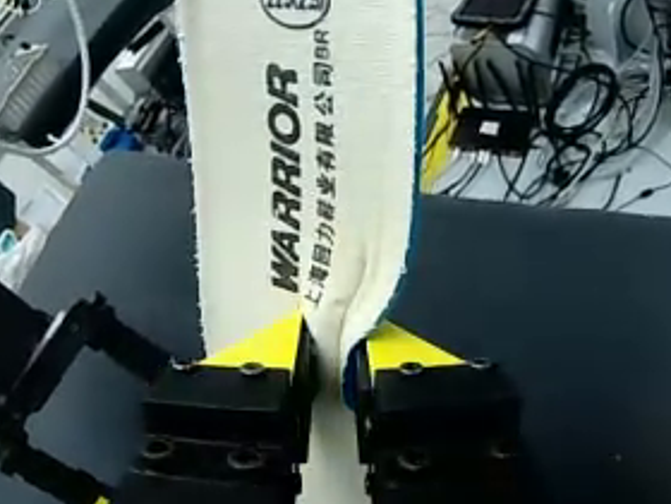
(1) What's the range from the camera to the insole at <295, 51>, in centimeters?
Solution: 9.9 centimeters.
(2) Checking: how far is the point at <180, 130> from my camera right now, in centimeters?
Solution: Its depth is about 197.0 centimeters.
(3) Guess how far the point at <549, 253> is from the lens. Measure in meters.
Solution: The camera is 0.345 meters from the point at <549, 253>.
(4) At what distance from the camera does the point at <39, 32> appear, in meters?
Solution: That's 1.464 meters.
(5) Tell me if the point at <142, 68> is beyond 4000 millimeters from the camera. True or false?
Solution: false
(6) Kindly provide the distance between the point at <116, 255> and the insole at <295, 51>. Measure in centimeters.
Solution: I'd say 57.2 centimeters.
